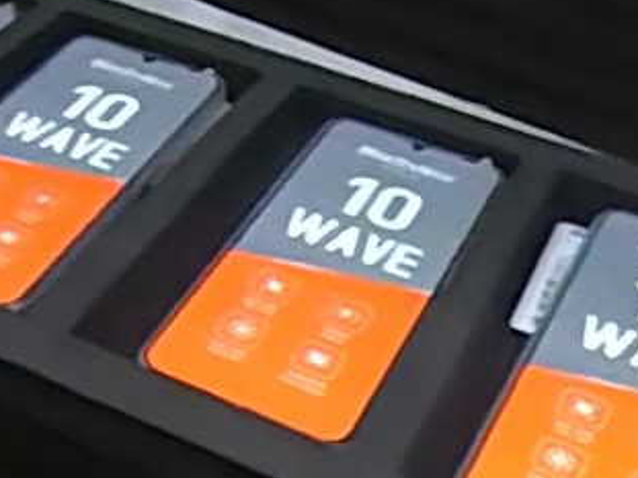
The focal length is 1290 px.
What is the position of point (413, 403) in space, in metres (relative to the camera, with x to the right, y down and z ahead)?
(0.030, 0.053, 0.422)

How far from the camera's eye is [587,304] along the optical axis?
0.476m

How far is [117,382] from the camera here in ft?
1.346

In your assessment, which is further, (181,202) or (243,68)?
(243,68)

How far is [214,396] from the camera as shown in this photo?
420mm

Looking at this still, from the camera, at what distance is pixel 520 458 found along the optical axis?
0.414 meters

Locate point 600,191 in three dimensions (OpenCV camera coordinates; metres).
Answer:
(0.111, -0.019, 0.524)

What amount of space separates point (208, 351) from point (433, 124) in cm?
16.6

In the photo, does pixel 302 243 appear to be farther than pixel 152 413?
Yes

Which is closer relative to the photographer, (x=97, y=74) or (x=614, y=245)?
(x=614, y=245)

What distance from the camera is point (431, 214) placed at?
51.3cm

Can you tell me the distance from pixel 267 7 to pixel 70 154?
0.231 meters

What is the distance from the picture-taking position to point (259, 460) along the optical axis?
1.294 feet

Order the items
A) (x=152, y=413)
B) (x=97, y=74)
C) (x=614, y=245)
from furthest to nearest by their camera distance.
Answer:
(x=97, y=74) → (x=614, y=245) → (x=152, y=413)

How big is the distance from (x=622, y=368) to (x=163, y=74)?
23.5cm

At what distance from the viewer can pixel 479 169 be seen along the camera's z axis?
0.531 m

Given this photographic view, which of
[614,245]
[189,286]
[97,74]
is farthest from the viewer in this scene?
[97,74]

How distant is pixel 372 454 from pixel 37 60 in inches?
9.98

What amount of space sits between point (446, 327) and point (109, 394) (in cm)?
11.9

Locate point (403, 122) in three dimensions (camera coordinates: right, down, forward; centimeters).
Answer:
(3.5, -4.9, 54.6)

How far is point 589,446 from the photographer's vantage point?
0.423 m

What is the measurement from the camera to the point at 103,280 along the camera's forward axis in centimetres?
45.0

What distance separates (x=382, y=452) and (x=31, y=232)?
0.158 meters
